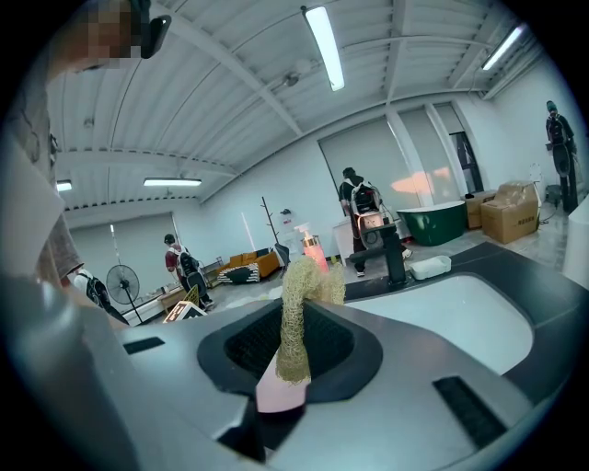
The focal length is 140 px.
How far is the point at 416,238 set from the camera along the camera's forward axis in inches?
72.34

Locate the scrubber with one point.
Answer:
(299, 303)

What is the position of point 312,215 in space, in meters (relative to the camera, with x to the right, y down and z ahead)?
(0.402, -0.349, 2.895)

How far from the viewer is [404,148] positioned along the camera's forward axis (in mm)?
2002

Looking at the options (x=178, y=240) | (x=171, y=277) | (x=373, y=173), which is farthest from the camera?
(x=178, y=240)

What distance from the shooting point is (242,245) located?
3.722 m

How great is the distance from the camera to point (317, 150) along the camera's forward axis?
267.7 cm

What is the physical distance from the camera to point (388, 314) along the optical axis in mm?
266

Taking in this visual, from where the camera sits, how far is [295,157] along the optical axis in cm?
284.8

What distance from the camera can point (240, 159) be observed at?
2.988 meters

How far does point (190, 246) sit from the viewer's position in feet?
11.868

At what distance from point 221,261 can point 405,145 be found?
5.616 m

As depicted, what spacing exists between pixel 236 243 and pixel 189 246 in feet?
4.886

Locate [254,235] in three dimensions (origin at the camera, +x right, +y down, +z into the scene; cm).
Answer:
(-100.3, 7.2, 351.2)

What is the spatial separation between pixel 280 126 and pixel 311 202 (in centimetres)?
166.6

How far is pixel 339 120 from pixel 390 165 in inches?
54.96

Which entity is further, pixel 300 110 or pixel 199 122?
pixel 300 110

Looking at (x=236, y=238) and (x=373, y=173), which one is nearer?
(x=373, y=173)
